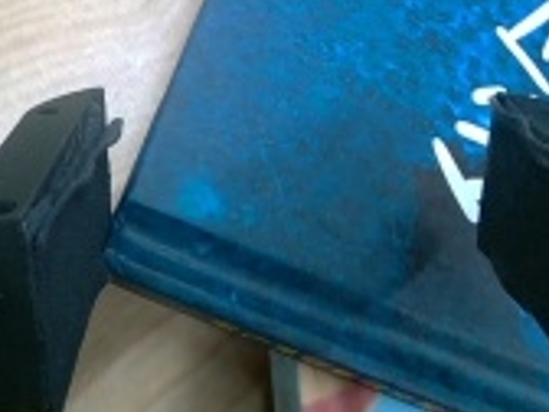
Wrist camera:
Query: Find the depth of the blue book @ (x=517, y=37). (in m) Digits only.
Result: 0.119
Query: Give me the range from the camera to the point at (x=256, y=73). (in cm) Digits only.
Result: 9.8
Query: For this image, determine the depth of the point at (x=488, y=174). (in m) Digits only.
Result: 0.095
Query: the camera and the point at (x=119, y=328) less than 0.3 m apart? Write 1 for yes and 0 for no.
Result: 1
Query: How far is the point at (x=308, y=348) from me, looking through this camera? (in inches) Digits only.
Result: 3.9
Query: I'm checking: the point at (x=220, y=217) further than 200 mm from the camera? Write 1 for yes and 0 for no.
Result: 0
